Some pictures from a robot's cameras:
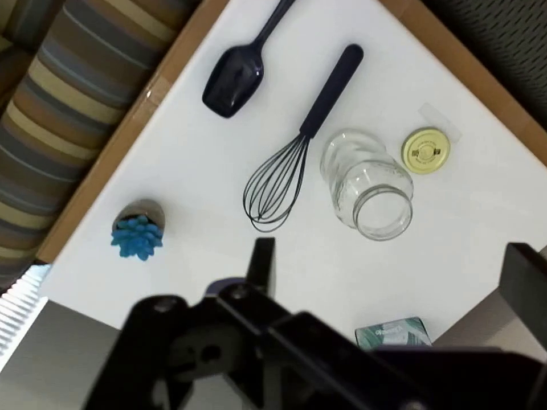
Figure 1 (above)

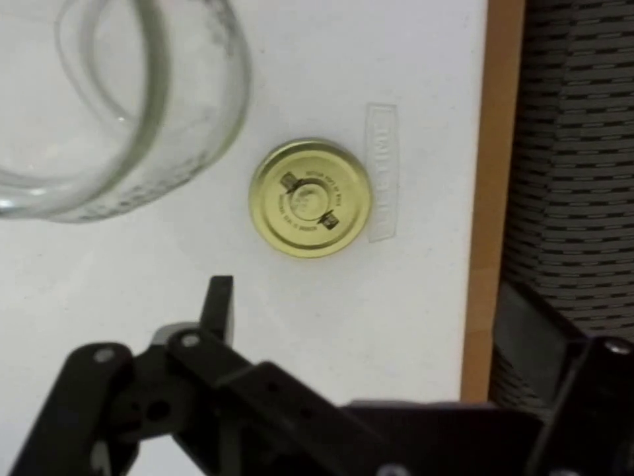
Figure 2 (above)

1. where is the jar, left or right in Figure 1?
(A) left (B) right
(B)
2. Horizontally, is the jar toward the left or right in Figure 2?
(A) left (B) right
(A)
